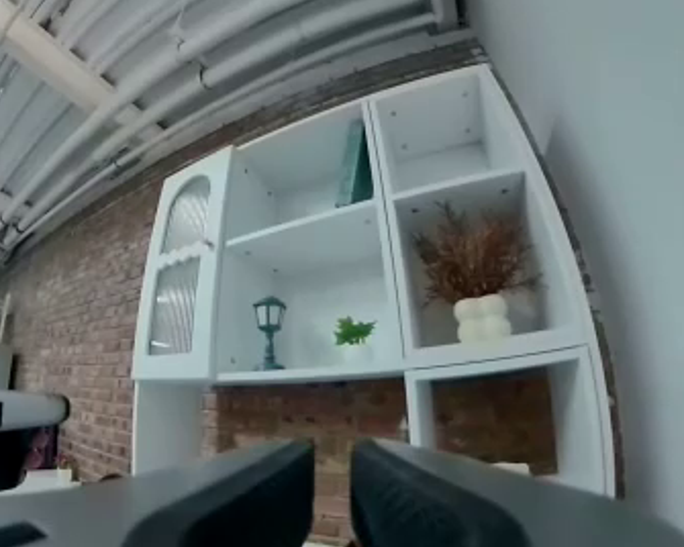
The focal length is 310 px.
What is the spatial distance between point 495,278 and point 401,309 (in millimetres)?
183

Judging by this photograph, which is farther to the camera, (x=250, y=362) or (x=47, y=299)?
(x=47, y=299)

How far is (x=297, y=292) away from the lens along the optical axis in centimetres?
90.0

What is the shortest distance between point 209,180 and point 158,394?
63.4cm

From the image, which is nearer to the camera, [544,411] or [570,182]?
[544,411]

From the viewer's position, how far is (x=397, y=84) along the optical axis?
3.935 feet

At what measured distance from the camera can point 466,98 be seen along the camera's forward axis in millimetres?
717

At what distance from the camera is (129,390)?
1.132 m

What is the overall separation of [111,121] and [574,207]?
2106mm

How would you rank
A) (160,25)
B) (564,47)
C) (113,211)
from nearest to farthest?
(564,47) → (160,25) → (113,211)

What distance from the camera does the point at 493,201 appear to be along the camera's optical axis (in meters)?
0.604

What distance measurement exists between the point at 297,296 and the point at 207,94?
3.919 ft

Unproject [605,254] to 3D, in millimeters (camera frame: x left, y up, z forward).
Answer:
(-629, 51, 619)

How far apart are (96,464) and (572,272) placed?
1.884 metres

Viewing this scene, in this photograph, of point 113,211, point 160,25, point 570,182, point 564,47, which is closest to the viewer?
point 564,47

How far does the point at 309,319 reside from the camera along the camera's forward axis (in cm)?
85.9

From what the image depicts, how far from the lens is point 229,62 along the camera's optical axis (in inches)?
46.28

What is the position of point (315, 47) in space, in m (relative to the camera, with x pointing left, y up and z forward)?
(0.103, 0.993, 1.186)

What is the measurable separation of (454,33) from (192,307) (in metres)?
1.589

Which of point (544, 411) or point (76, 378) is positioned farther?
point (76, 378)

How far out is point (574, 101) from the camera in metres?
0.601

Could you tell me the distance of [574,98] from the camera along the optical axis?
1.961 ft

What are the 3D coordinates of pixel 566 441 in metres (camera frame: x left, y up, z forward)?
(-0.424, -0.307, 0.463)
